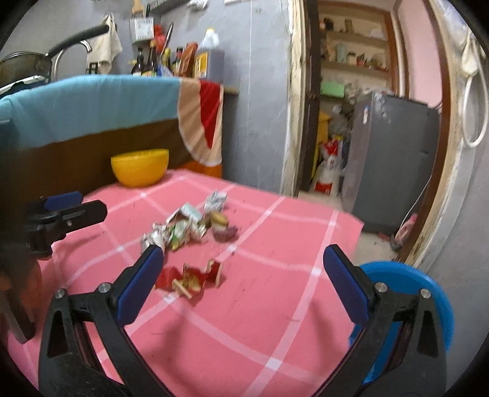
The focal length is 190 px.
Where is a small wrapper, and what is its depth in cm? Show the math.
Location: (216, 202)
Opposite edges: (205, 200), (224, 206)
Size in the image = sqrt((224 - 205)^2 + (206 - 200)^2) = 20 px
Real size: about 3.2 cm
Depth = focal length * real size / size in the image = 190 * 3.2 / 20 = 30.4 cm
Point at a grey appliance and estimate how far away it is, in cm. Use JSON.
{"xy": [394, 131], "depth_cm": 69.9}
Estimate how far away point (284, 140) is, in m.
0.672
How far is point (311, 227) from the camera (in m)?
0.244
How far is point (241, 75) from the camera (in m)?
0.633
